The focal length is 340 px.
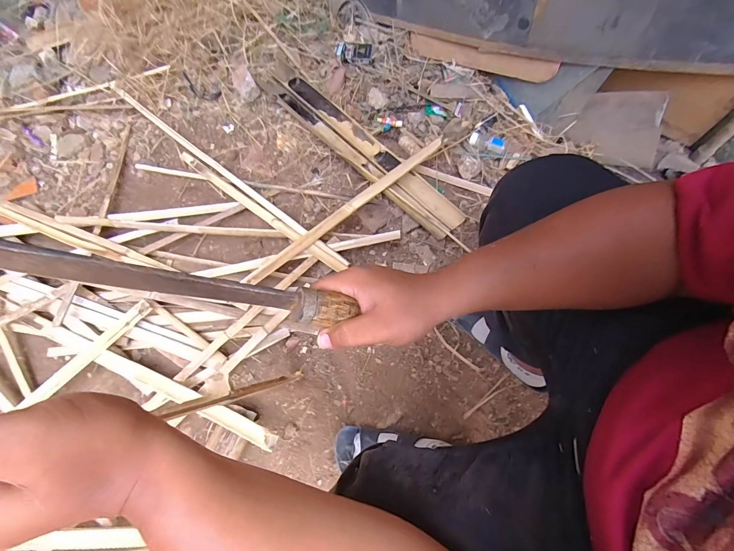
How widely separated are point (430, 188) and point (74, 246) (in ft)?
2.943

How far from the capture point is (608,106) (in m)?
0.854

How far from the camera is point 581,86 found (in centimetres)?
86.8

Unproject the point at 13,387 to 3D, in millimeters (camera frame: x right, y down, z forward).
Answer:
(-791, 251, 761)

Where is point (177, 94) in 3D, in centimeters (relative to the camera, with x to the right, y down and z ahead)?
(-60.2, -57.4, 108.1)

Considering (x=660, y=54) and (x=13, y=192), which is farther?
(x=13, y=192)

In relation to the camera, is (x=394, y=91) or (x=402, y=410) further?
(x=394, y=91)

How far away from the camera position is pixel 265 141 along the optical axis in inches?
39.72

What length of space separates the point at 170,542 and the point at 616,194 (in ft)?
1.349

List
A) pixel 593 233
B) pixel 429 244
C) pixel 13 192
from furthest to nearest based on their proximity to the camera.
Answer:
pixel 13 192
pixel 429 244
pixel 593 233

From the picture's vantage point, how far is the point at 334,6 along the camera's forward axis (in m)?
1.148

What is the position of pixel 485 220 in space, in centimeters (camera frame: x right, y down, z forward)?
(15.1, -7.0, 43.3)

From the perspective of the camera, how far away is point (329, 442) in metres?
0.696

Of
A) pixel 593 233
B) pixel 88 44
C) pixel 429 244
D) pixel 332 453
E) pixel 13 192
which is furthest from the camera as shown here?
pixel 88 44

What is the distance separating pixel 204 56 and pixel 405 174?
0.777 m

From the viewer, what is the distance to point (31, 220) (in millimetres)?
859

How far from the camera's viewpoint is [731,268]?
24.7cm

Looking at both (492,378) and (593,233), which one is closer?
(593,233)

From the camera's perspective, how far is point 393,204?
0.884m

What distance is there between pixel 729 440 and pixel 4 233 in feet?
4.380

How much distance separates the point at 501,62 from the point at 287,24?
669 mm

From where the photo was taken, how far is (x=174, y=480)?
19.0cm

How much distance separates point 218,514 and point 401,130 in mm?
998
